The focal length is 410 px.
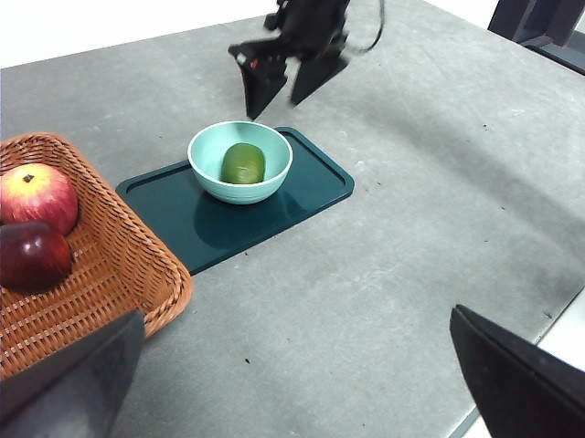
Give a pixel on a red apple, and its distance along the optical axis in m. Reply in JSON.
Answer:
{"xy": [37, 195], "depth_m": 0.388}

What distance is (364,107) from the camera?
2.237 ft

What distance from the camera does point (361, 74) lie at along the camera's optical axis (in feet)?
2.48

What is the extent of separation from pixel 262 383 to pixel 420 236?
255mm

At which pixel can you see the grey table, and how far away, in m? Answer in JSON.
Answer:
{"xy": [384, 275], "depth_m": 0.453}

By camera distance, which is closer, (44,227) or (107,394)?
(107,394)

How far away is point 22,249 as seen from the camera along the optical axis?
1.158ft

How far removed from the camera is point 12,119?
0.57 meters

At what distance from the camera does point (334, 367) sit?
37.7 centimetres

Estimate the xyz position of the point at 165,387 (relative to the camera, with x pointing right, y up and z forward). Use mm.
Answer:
(-113, -142, 352)

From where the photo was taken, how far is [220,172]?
507 millimetres

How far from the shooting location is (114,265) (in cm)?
41.2

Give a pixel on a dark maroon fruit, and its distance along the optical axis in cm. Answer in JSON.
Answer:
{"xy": [32, 256], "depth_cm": 35.6}

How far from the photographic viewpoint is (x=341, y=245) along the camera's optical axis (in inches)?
18.75

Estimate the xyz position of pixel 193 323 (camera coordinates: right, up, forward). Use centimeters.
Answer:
(-10.0, -9.9, 39.3)

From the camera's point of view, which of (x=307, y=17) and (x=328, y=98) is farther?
(x=328, y=98)

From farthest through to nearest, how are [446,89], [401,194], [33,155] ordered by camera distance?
[446,89] > [401,194] > [33,155]

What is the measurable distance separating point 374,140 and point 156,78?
0.37 m

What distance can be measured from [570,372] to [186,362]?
0.34 meters

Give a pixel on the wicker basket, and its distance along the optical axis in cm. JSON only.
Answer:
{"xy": [110, 265], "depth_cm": 41.7}

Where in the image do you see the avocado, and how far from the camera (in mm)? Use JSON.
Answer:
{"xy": [243, 163], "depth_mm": 488}

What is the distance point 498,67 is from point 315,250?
2.048 ft

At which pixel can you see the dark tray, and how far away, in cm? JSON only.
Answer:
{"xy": [302, 203], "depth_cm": 51.2}
